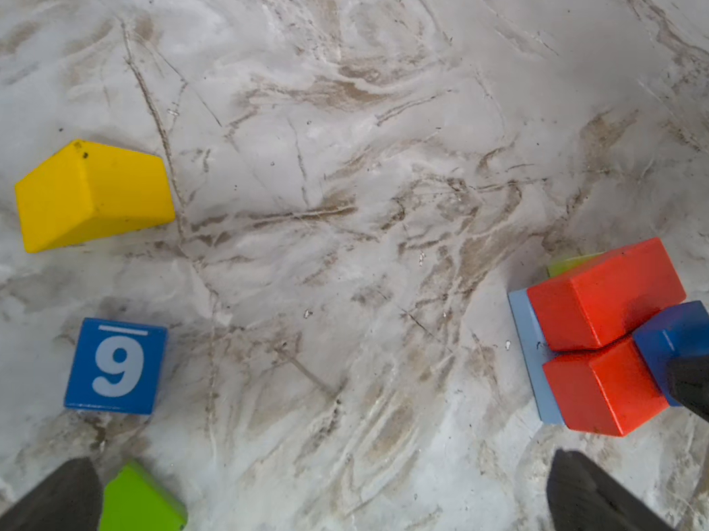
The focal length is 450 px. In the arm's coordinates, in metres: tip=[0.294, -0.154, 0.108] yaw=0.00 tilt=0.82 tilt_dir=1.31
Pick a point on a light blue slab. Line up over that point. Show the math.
Light blue slab: pixel (538, 363)
Spot straight below the gripper: (256, 440)
Gap right in the picture ≈ 0.134 m
Gap up in the picture ≈ 0.029 m
Picture right, in the arm's axes = (cos(yaw), sin(yaw)) = (cos(0.00), sin(0.00)) = (1.000, 0.000)
Picture up, in the arm's axes = (-sin(yaw), cos(yaw)) = (0.000, 1.000)
Move = gap right * picture right + gap up * picture up = 0.134 * (1.000, 0.000) + 0.029 * (0.000, 1.000) = (0.134, 0.029) m
Goal = tip + move = (0.294, -0.154) + (0.134, 0.029) = (0.428, -0.125) m
Length of the move = sqrt(0.134^2 + 0.029^2) = 0.137 m
Lined up before the move (within 0.02 m)? 0.137 >= 0.02, so no
